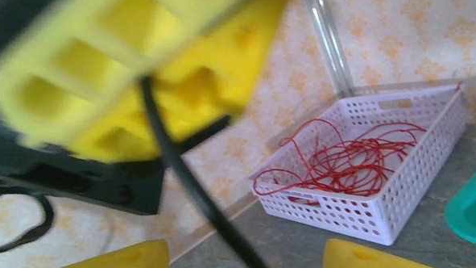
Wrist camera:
Question: If only the left half of the picture were kept, would the part of the teal basket at x=472, y=213 be cropped out?
Answer: yes

Question: Which side of centre, left or right, is the only one the part of the white basket at x=375, y=219 is present in?
Answer: right

